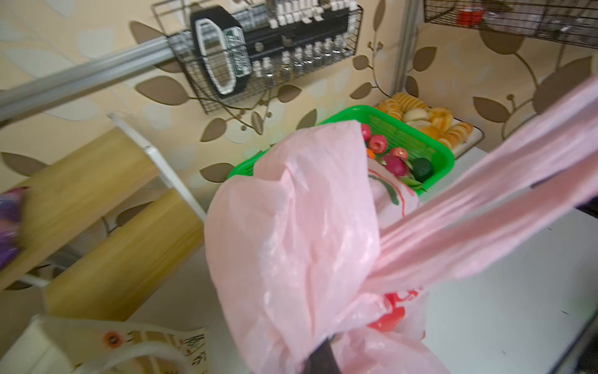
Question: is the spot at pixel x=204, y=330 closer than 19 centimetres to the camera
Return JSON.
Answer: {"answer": false}

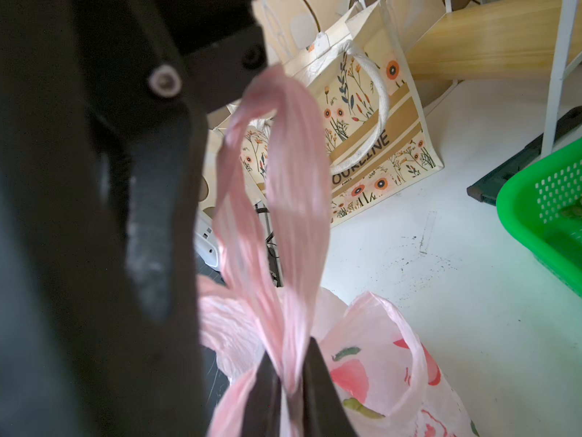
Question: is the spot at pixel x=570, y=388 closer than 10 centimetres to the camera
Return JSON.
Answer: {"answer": false}

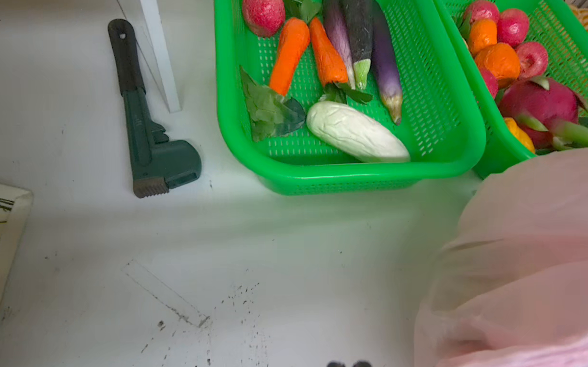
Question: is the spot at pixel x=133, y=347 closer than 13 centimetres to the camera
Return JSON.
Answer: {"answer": false}

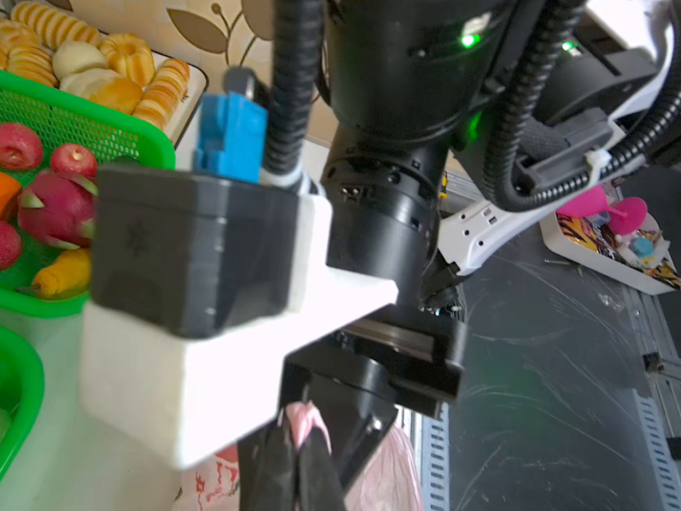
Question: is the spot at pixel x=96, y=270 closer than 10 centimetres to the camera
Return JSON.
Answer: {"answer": true}

